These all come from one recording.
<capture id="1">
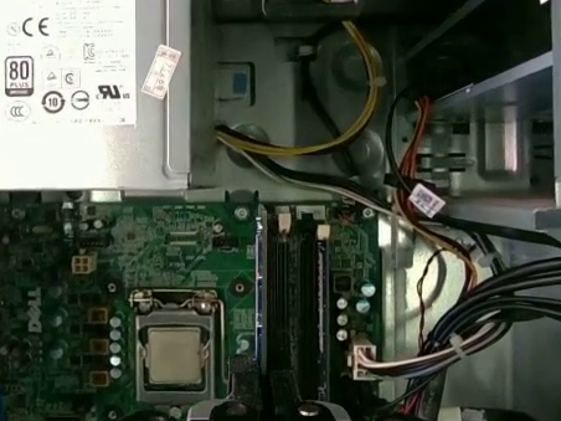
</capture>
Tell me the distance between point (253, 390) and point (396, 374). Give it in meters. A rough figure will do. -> About 0.14 m
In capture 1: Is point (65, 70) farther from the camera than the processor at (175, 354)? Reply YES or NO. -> NO
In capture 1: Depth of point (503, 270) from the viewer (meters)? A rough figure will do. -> About 0.25 m
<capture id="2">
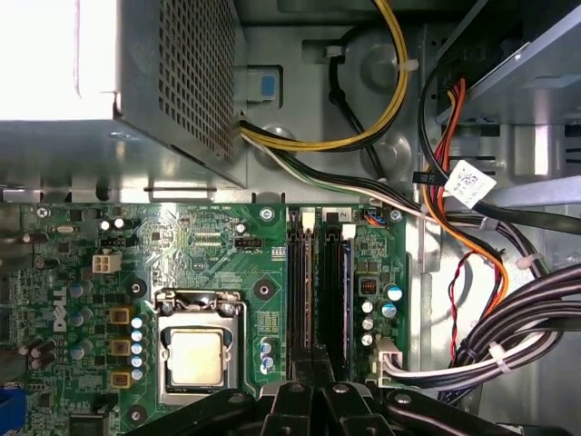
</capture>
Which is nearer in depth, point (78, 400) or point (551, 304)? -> Point (551, 304)
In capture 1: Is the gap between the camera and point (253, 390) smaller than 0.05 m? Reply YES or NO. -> NO
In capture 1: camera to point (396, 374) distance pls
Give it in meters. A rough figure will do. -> About 0.25 m
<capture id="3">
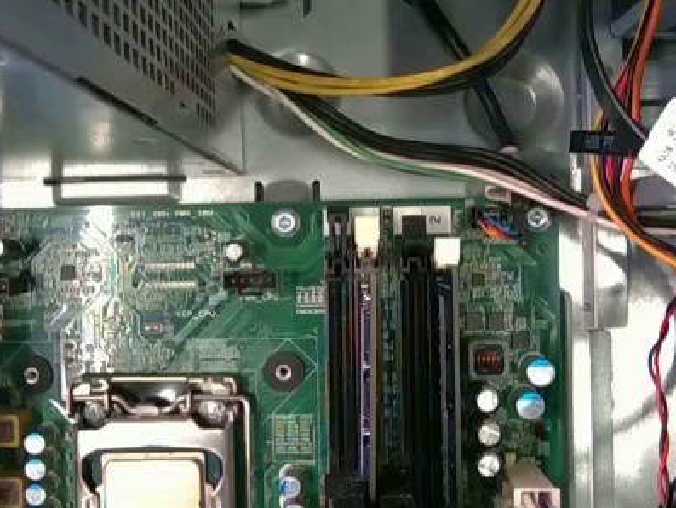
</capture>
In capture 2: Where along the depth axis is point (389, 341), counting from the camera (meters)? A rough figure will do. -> About 0.19 m
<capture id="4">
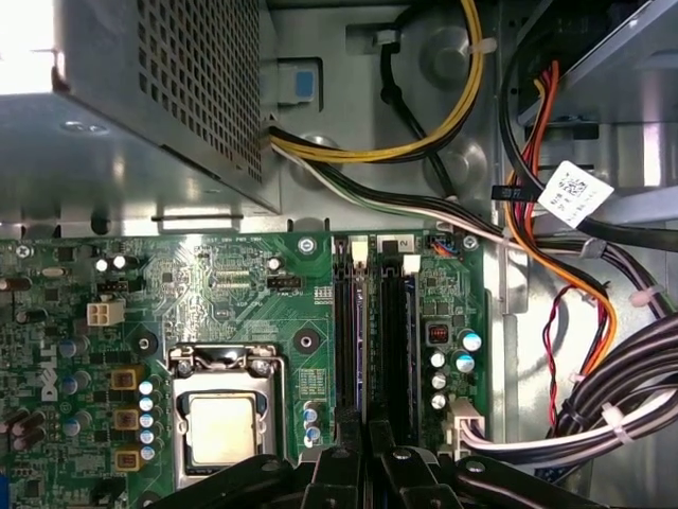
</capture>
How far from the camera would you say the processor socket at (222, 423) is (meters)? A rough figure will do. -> About 0.18 m
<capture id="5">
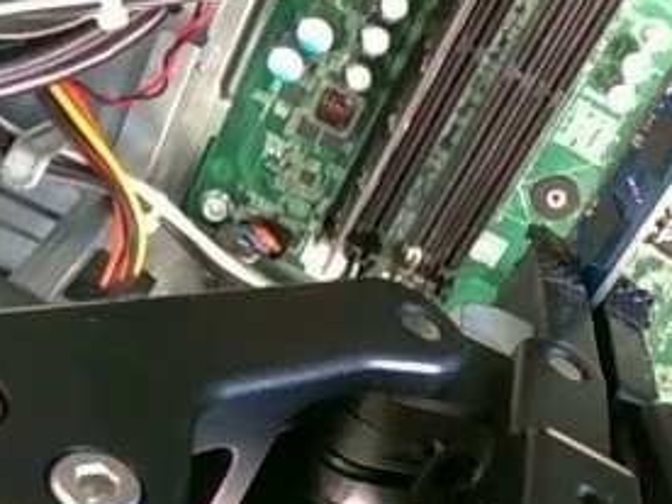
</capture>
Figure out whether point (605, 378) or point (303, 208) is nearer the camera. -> Point (605, 378)
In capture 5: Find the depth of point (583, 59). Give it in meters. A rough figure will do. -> About 0.22 m
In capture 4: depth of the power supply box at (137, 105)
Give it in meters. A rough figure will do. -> About 0.07 m
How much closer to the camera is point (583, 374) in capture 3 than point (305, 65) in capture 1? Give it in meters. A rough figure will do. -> 0.09 m
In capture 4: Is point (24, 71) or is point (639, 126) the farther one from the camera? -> Point (639, 126)
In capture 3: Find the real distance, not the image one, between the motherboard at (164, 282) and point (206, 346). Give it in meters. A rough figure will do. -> About 0.02 m
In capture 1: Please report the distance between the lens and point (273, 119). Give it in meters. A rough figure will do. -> About 0.29 m
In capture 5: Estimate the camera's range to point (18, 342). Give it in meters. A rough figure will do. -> About 0.08 m
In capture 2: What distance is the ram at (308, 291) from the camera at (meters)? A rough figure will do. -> About 0.20 m
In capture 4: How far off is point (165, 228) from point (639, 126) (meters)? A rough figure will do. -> About 0.22 m
